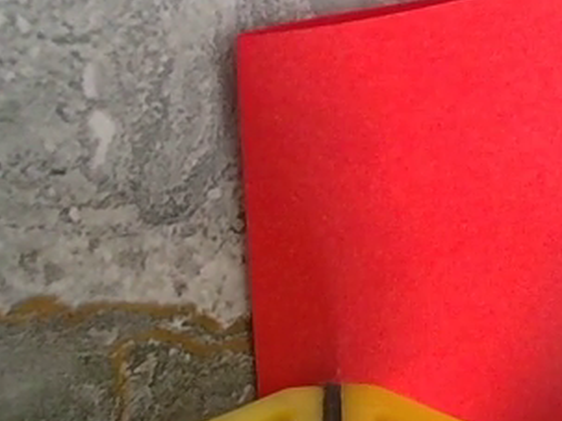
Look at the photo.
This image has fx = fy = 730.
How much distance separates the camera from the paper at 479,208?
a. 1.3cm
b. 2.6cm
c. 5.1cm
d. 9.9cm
d
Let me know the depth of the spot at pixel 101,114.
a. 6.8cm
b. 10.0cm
a
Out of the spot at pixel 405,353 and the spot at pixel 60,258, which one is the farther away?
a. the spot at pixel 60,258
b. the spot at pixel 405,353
b
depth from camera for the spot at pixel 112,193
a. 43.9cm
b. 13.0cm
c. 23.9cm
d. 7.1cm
d
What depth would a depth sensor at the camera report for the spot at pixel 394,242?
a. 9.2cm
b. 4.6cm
a
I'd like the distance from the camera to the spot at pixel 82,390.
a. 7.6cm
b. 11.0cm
a
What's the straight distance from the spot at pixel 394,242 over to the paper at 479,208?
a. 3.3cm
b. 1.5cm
b
